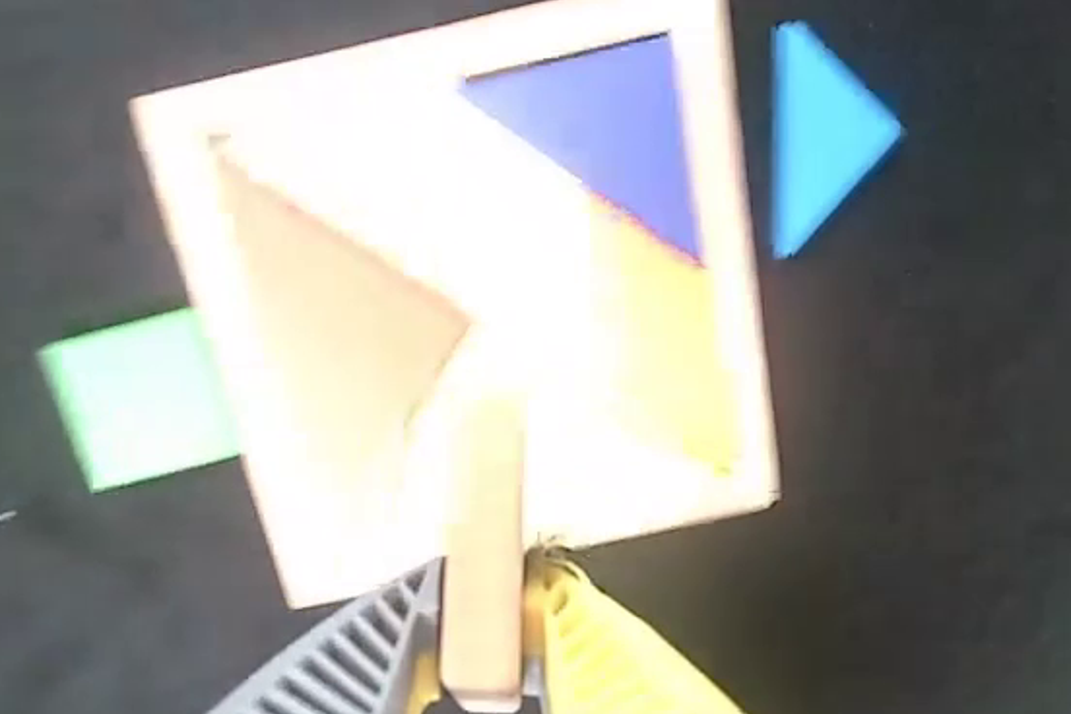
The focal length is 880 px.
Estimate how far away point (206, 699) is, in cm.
23.7
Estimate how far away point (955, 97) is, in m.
0.188
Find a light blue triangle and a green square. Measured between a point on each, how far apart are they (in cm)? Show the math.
Light blue triangle: pixel (821, 132), depth ≈ 18.7 cm
Green square: pixel (138, 394), depth ≈ 20.7 cm
Difference in the image plane ≈ 16.2 cm
Depth difference = 20.7 − 18.7 = 2.0 cm
Total distance = √(difference in the image plane² + depth difference²) = √(16.2² + 2.0²) = 16.3 cm
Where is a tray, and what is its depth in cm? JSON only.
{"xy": [742, 288], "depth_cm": 19.9}
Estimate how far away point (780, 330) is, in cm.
20.4
